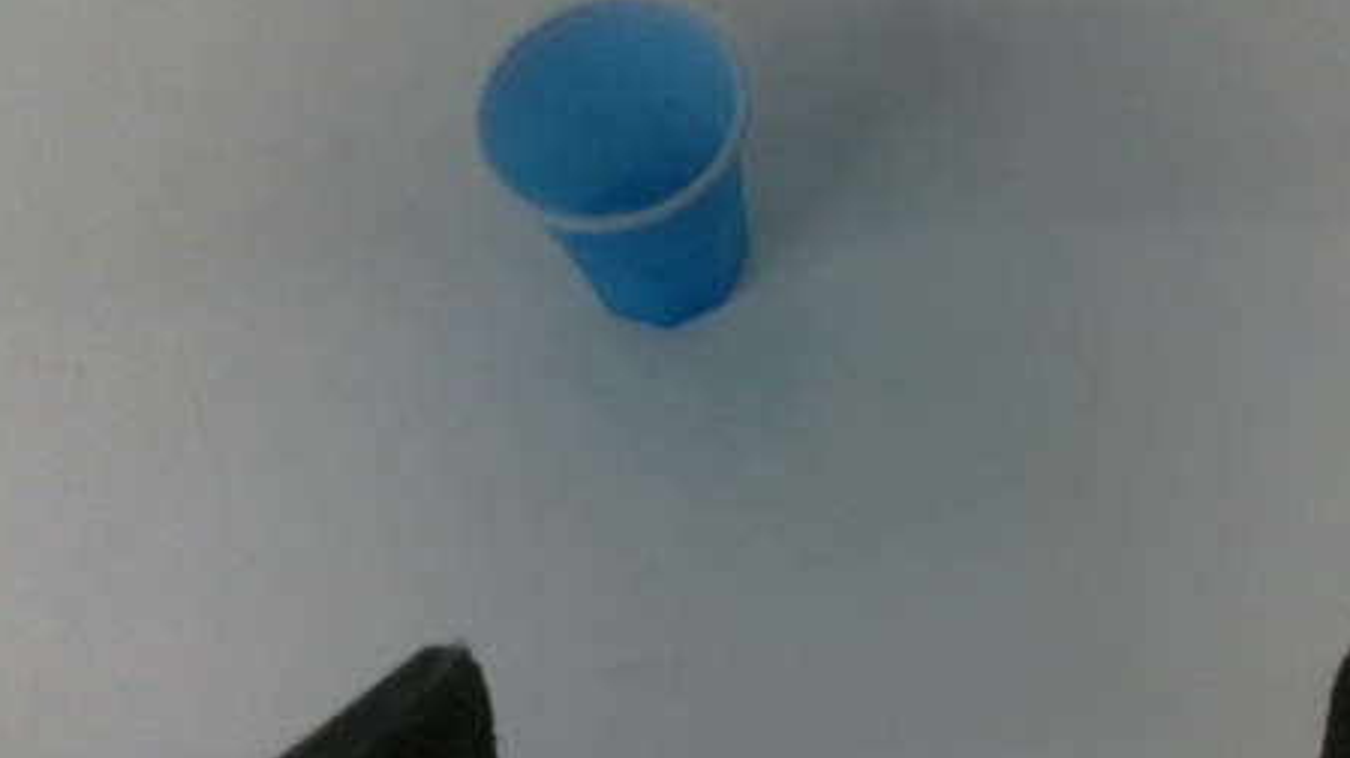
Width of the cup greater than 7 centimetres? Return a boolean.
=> true
